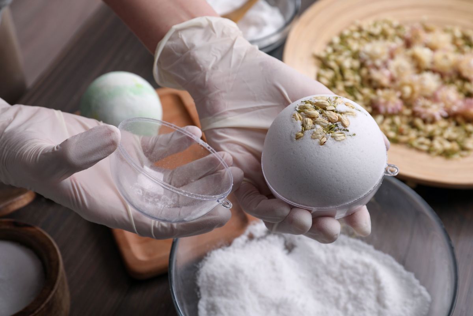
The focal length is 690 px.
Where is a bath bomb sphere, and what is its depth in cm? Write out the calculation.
Pixel: (323, 152)
Edge pixels: (261, 163), (383, 143)
Apparent span = sqrt((383 - 261)^2 + (163 - 143)^2) = 124 px
Real span ≈ 7.4 cm
Depth = focal length * real span / apparent span = 690 * 7.4 / 124 = 41.2 cm
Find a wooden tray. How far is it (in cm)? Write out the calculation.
Pixel: (159, 250)
Edge pixels: (150, 277), (191, 98)
Apparent span = sqrt((191 - 150)^2 + (277 - 98)^2) = 184 px
Real span ≈ 13.8 cm
Depth = focal length * real span / apparent span = 690 * 13.8 / 184 = 51.8 cm
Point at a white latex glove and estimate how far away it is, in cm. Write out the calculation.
Pixel: (243, 111)
Edge pixels: (186, 22), (324, 242)
Apparent span = sqrt((324 - 186)^2 + (242 - 22)^2) = 260 px
Real span ≈ 18.8 cm
Depth = focal length * real span / apparent span = 690 * 18.8 / 260 = 49.9 cm
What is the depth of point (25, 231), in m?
0.468
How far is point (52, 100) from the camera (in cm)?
62.6
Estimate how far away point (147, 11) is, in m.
0.531
